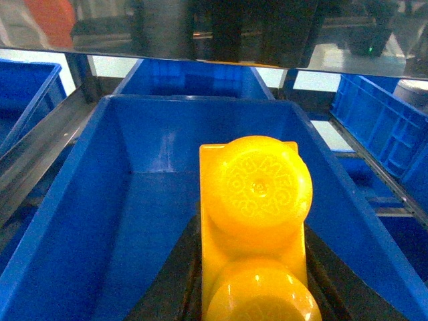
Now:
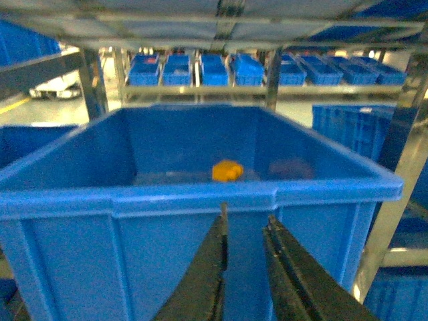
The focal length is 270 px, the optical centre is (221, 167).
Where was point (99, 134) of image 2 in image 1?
[81, 181]
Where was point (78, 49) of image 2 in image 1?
out of view
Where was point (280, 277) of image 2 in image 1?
on the gripper
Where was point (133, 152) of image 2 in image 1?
[126, 149]
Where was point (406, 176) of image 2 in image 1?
out of view
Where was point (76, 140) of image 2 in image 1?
[48, 235]
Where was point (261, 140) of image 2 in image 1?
hidden
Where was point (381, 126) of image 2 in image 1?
out of view
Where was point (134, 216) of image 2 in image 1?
out of view
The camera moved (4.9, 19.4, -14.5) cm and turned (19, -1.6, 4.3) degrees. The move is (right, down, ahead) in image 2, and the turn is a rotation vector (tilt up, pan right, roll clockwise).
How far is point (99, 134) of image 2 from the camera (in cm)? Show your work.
Match in image 1: (81, 181)
Lens distortion: small
Without the rotation = (81, 181) rotated by (-19, 1.6, -4.3) degrees = (84, 286)
Parallax in y = 286 - 134 = 152 px
Pixels from centre = 286 - 167 = 119 px
Depth = (focal length * move down - pixels from centre * move ahead) / parallax = (270 * 19.4 - 119 * (-14.5)) / 152 = (5238 - (-1725.5)) / 152 = 6963.5 / 152 = 45.8 cm
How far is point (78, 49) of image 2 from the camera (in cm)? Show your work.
Match in image 1: out of view, so can't triangulate
Depth by eye: about 87.6 cm
